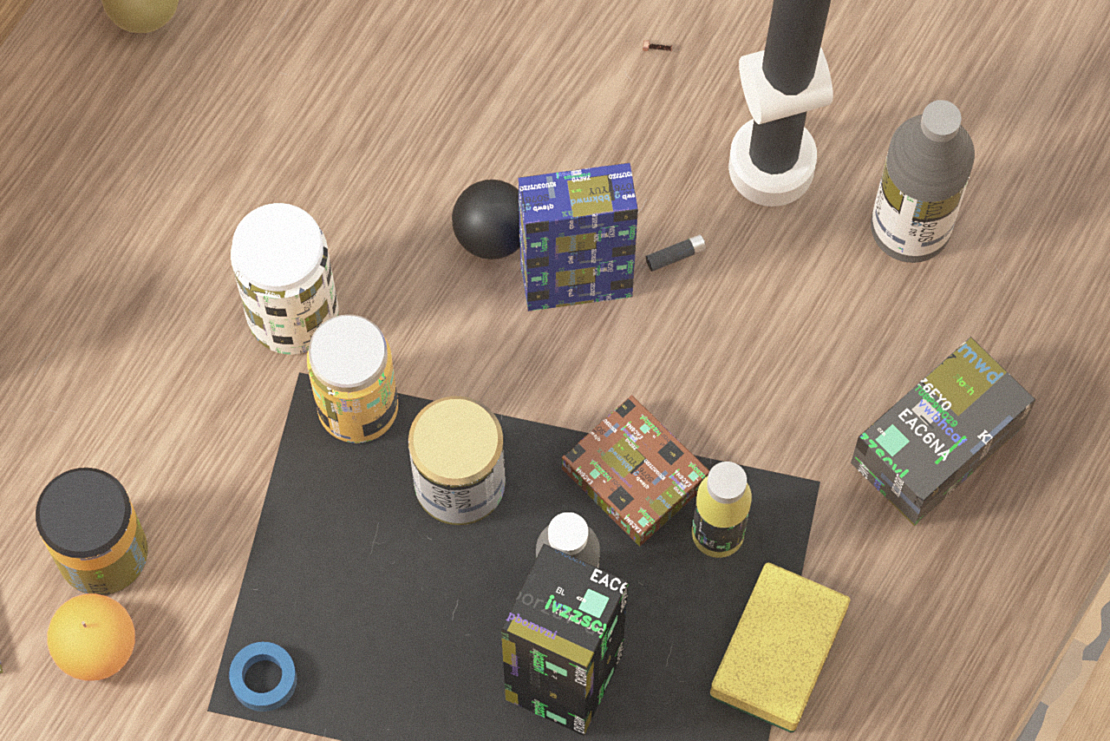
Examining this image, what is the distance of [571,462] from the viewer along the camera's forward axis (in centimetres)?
235.5

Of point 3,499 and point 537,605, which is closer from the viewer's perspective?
point 537,605

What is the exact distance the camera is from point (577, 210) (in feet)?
7.450

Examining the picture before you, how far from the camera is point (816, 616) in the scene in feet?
7.565

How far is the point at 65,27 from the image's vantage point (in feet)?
8.302

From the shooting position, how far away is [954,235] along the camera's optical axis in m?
2.461

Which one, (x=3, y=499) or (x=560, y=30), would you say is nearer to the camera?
(x=3, y=499)

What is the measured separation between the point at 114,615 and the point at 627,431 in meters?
0.435

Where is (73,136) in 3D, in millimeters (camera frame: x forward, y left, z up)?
(2493, 412, 200)

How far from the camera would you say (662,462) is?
7.727ft

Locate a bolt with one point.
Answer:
[656, 46]

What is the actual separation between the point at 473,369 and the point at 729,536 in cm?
26.8

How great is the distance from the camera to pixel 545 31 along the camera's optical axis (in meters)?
2.529

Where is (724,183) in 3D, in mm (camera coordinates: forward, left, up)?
(2478, -144, 159)

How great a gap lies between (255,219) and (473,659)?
390mm

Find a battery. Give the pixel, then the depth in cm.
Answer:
(675, 252), 244.0 cm

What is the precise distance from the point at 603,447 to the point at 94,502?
410mm

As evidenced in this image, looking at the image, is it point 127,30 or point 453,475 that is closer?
point 453,475

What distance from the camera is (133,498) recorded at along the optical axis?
237.8cm
